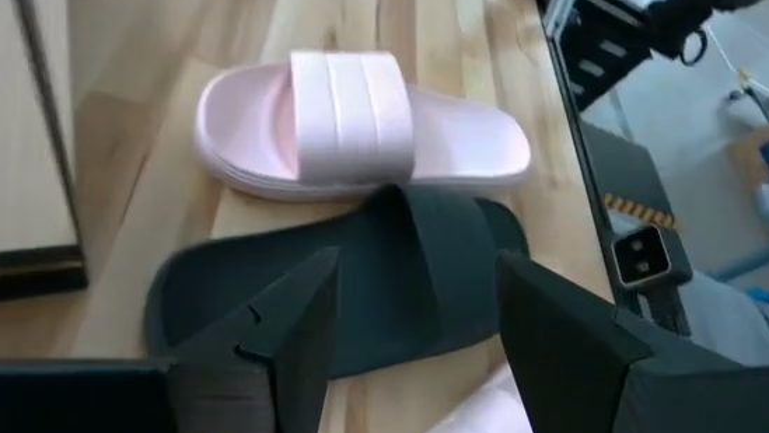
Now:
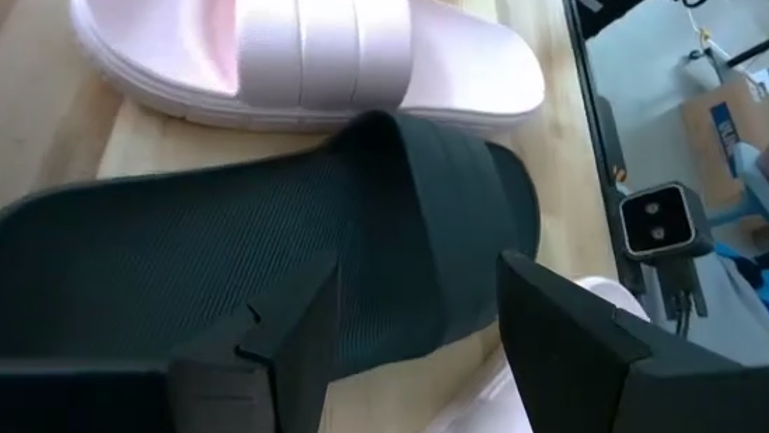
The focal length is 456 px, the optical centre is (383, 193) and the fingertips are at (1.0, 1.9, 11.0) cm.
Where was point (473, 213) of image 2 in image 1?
[464, 251]
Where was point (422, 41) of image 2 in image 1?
[428, 127]
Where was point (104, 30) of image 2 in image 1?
[215, 143]
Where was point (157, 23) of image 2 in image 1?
[244, 135]
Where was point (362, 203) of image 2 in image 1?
[385, 249]
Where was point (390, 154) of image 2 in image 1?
[401, 213]
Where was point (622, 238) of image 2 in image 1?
[616, 274]
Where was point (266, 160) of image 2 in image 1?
[317, 222]
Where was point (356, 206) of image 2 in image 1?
[381, 251]
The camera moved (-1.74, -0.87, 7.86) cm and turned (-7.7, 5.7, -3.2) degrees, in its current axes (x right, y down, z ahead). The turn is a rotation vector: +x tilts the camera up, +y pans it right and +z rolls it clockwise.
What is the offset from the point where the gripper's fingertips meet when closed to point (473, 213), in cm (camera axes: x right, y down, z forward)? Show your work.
Same point in image 1: (464, 251)
Lens distortion: small
Corrected for the turn = (464, 251) rotated by (7.7, -5.7, 3.2) degrees = (416, 192)
Disparity in x = 416 − 473 = -57 px
Pixels from centre = 416 − 383 = 33 px
Depth = (focal length × move right − pixels from centre × move ahead) / disparity = (456 × (-1.74) − 33 × 7.86) / (-57) = (-793.44 − 259.38) / (-57) = -1052.82 / (-57) = 18.5 cm
Right of the camera = (x − centre x) × depth / focal length = (473 − 383) × 18.5 / 456 = 3.7 cm
Down from the camera = (y − centre y) × depth / focal length = (213 − 193) × 18.5 / 456 = 0.8 cm
From the fingertips = (right, down, depth) − fingertips = (3.7, 0.8, 18.5) − (1.0, 1.9, 11.0) = (2.7, -1.1, 7.5) cm
Would the fingertips close on that exact spot? no
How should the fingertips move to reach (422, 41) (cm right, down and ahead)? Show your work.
Same point in image 1: (428, 127)
Lens distortion: small
Corrected for the turn = (428, 127) rotated by (7.7, -5.7, 3.2) degrees = (389, 65)
Disparity in x = 389 − 422 = -33 px
Pixels from centre = 389 − 383 = 6 px
Depth = (focal length × move right − pixels from centre × move ahead) / disparity = (456 × (-1.74) − 6 × 7.86) / (-33) = (-793.44 − 47.16) / (-33) = -840.6 / (-33) = 25.5 cm
Right of the camera = (x − centre x) × depth / focal length = (422 − 383) × 25.5 / 456 = 2.2 cm
Down from the camera = (y − centre y) × depth / focal length = (41 − 193) × 25.5 / 456 = -8.5 cm
From the fingertips = (right, down, depth) − fingertips = (2.2, -8.5, 25.5) − (1.0, 1.9, 11.0) = (1.2, -10.4, 14.5) cm
Would the fingertips close on that exact spot? no
